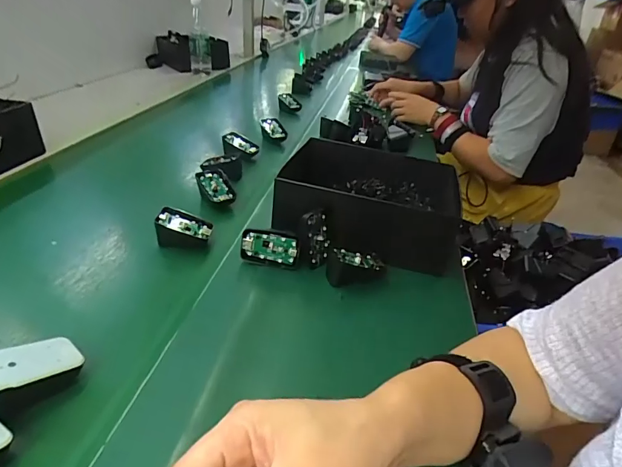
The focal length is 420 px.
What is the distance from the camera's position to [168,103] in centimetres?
120.8

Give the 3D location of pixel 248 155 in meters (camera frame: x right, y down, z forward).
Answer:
(-0.116, -0.145, 0.780)

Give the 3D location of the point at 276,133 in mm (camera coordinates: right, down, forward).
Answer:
(-71, -205, 860)

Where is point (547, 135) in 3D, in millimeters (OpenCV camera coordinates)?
(489, -201, 859)

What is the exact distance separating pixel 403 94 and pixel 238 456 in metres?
0.998

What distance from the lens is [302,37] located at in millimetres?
2292

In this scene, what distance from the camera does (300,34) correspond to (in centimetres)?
227.7

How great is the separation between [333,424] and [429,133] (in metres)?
0.863

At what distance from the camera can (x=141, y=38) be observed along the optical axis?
51.45 inches

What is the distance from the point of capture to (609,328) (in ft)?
0.840

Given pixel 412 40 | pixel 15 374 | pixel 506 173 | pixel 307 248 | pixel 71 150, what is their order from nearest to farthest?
pixel 15 374 → pixel 307 248 → pixel 506 173 → pixel 71 150 → pixel 412 40

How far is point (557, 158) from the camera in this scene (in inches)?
37.21

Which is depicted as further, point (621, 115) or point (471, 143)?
point (621, 115)

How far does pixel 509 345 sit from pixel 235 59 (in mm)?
1554

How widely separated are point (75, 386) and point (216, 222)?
0.275m

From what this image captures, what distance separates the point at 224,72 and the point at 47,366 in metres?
1.253

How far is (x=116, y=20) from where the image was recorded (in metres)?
1.217

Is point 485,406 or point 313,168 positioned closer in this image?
point 485,406

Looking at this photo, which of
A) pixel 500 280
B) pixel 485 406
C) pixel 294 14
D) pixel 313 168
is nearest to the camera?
pixel 485 406

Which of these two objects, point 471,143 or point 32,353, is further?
point 471,143

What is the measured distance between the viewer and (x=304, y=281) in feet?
1.616

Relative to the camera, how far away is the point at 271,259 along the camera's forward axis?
19.76 inches

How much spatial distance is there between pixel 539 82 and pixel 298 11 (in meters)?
1.940
